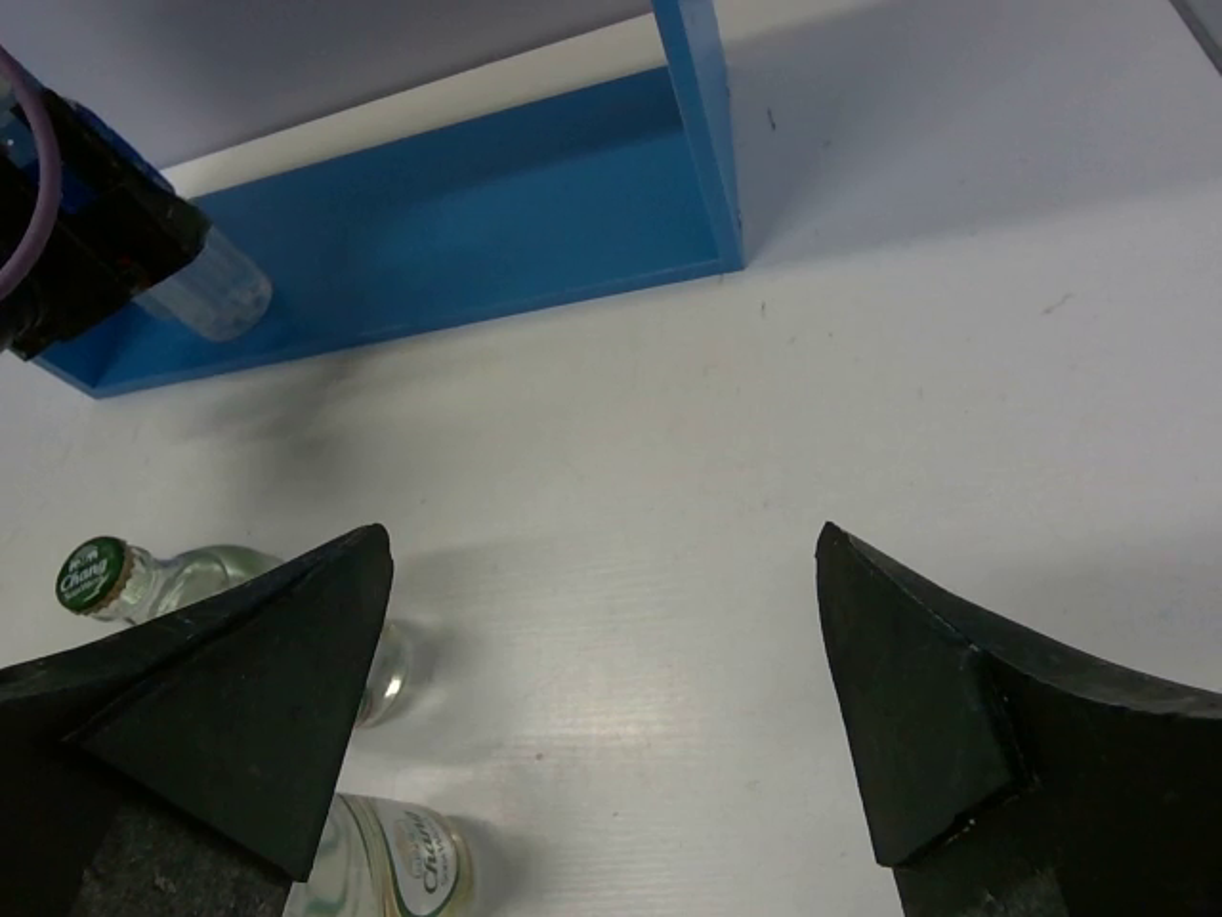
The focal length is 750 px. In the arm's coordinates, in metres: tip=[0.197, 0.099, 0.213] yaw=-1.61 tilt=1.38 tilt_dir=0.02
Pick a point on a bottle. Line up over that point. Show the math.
Bottle: pixel (111, 581)
Going straight down, the gripper lands at: (763, 718)
Gap right in the picture ≈ -0.193 m
Gap up in the picture ≈ 0.027 m
Picture right, in the arm's axes = (cos(yaw), sin(yaw)) = (cos(-1.61), sin(-1.61)) = (-0.039, -0.999)
Picture up, in the arm's axes = (-sin(yaw), cos(yaw)) = (0.999, -0.039)
Move = gap right × picture right + gap up × picture up = -0.193 × (-0.039, -0.999) + 0.027 × (0.999, -0.039) = (0.035, 0.192) m
Target = tip + move = (0.197, 0.099) + (0.035, 0.192) = (0.232, 0.291) m
Distance to move = √(0.035² + 0.192²) = 0.195 m
Lined up to begin with (within 0.02 m)? 0.195 ≥ 0.02, so no
